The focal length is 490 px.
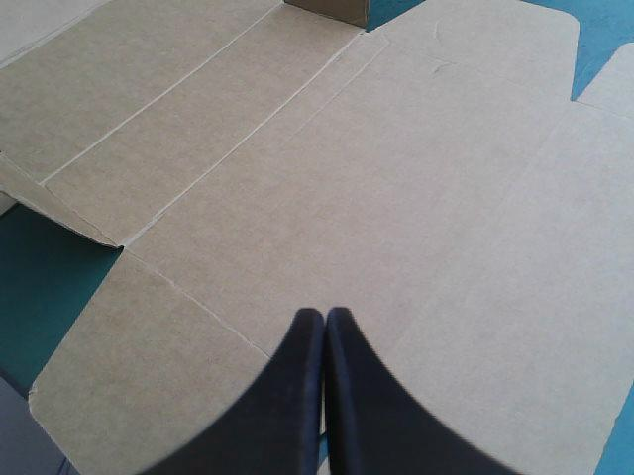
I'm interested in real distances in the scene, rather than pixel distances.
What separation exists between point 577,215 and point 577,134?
0.071 meters

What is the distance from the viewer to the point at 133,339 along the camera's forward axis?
0.283 meters

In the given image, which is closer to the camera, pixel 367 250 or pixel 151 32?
pixel 367 250

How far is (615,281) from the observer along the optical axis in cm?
27.6

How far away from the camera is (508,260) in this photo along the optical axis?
29.0 cm

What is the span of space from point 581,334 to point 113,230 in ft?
0.954

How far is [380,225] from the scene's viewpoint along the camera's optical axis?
31.4 cm

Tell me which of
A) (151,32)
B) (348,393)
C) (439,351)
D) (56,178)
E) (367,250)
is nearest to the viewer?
(348,393)

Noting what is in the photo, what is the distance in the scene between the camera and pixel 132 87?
1.398 feet

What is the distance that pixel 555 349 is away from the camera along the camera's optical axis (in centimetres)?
25.7

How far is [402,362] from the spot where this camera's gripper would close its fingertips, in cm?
15.2

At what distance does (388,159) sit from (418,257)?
0.271 ft

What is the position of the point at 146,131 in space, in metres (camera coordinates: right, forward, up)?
(-0.135, 0.391, 0.067)

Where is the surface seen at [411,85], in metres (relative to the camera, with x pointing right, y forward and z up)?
(0.076, 0.391, 0.103)

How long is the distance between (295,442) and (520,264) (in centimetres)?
25.3

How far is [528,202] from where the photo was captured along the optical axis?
1.027ft

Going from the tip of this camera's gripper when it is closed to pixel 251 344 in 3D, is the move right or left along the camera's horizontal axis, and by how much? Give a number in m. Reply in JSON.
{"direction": "left", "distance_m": 0.038}

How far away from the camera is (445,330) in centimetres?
26.9

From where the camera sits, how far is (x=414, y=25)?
439mm

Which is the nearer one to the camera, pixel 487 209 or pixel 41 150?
pixel 487 209

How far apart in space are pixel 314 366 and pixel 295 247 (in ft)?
0.722

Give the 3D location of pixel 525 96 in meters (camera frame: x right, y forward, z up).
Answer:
(0.157, 0.370, 0.089)

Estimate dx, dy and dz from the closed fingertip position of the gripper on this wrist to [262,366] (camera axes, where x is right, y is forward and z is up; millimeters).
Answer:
(-31, 144, -51)

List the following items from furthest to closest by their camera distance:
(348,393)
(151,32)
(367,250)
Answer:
(151,32) > (367,250) > (348,393)

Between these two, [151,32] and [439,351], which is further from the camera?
[151,32]

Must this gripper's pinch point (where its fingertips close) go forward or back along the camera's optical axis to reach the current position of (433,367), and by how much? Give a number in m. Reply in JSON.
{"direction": "forward", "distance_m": 0.135}

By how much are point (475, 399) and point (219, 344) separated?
138 mm
